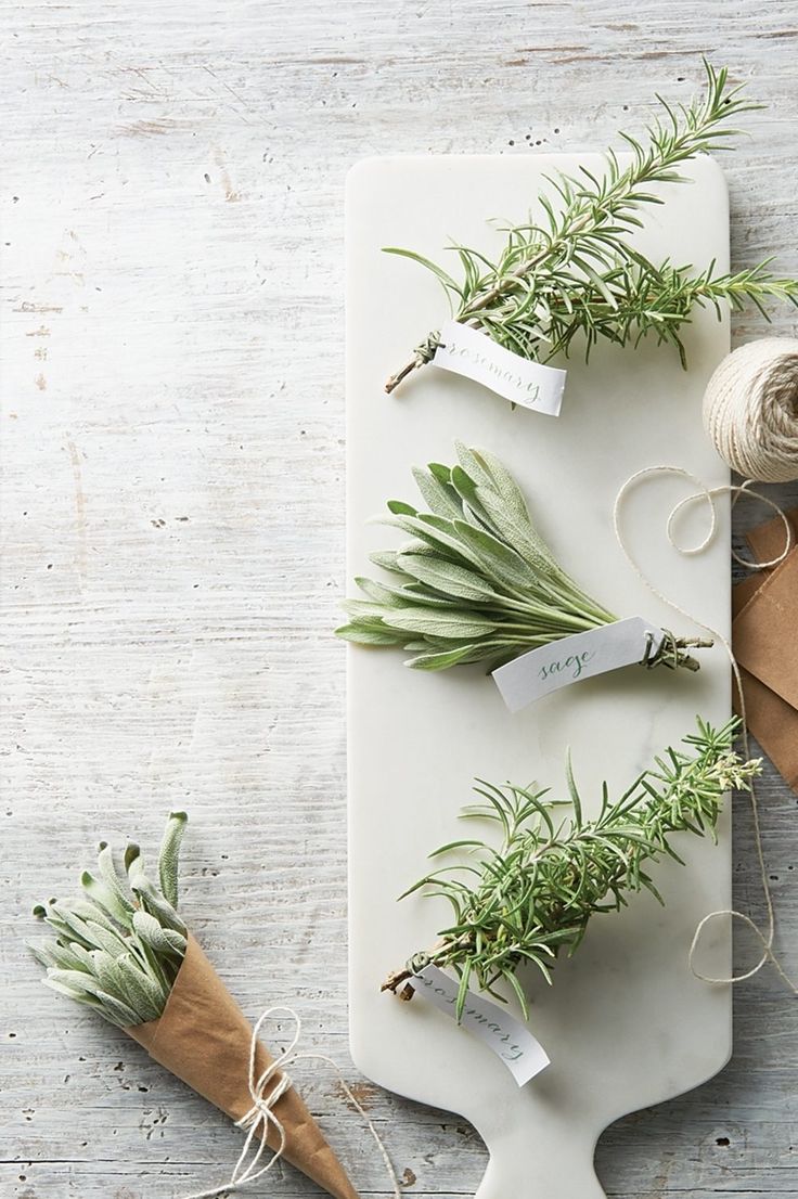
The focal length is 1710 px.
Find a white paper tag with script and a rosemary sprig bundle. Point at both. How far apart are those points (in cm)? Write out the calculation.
White paper tag with script: at (575, 659), depth ~ 82.3 cm
Rosemary sprig bundle: at (602, 253), depth ~ 81.1 cm
Offset in the image plane ~ 19.4 cm
Depth offset = 82.3 - 81.1 = 1.2 cm
Straight-line distance = sqrt(offset in the image plane**2 + depth offset**2) = sqrt(19.4**2 + 1.2**2) = 19.4 cm
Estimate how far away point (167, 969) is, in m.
0.845
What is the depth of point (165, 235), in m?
0.873
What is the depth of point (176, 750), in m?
0.869
